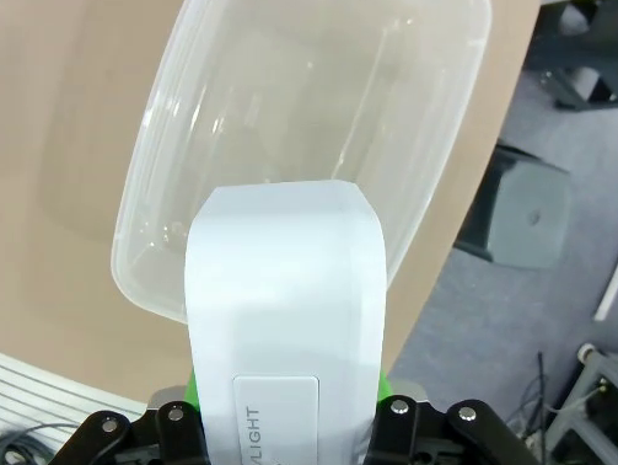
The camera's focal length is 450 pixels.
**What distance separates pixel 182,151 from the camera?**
391 millimetres

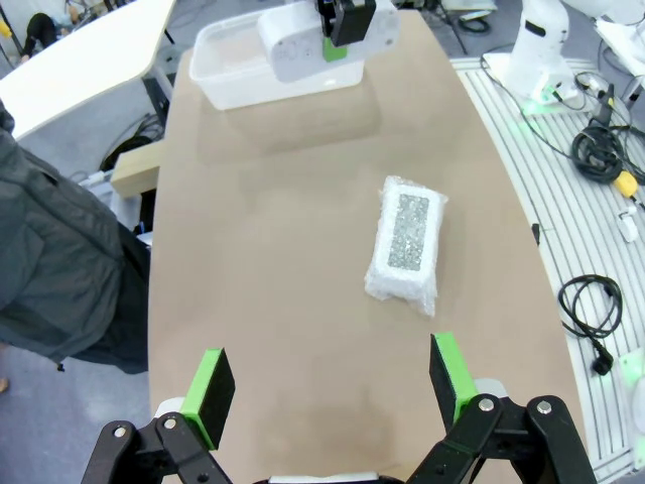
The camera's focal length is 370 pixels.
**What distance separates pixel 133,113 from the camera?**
2072 millimetres

